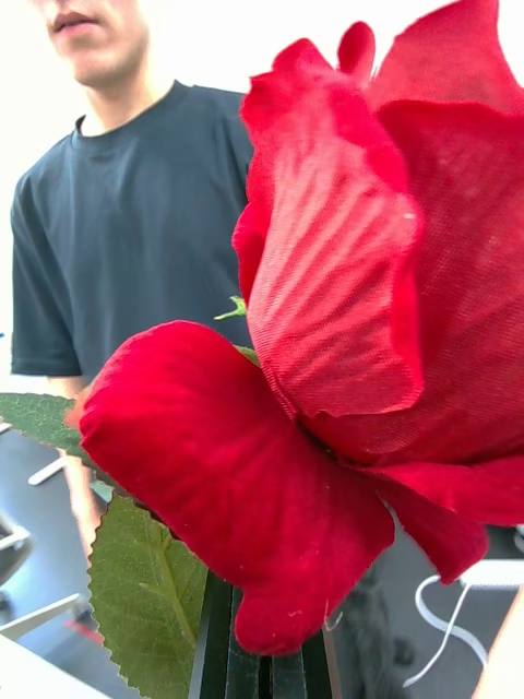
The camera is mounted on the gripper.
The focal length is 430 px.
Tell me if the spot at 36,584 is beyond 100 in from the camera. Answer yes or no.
no
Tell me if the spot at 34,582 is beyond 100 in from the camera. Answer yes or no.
no
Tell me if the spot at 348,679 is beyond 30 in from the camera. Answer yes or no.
yes
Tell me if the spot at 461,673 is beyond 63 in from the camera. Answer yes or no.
no
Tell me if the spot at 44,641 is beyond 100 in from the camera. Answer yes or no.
no
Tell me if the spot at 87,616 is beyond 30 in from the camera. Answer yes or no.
yes
